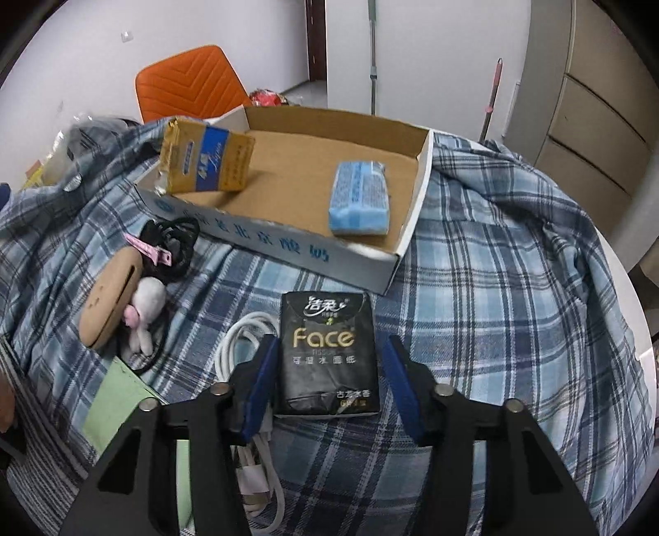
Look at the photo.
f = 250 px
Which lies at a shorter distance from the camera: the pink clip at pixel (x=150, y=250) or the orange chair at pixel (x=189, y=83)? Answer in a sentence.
Depth-wise, of the pink clip at pixel (x=150, y=250) and the orange chair at pixel (x=189, y=83), the nearer is the pink clip.
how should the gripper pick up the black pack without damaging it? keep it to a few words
grip both sides gently, don't crush it
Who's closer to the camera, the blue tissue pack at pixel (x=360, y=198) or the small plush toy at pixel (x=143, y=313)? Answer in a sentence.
Of the blue tissue pack at pixel (x=360, y=198) and the small plush toy at pixel (x=143, y=313), the shallower in depth is the small plush toy.
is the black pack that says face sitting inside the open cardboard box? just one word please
no
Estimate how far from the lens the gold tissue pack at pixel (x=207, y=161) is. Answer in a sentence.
The distance between the lens and the gold tissue pack at pixel (x=207, y=161) is 6.6in.
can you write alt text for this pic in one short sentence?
a gripper reaches toward a black pack on a table covered with plaid cloth.
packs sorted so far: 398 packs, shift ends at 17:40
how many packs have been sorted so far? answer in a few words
398 packs
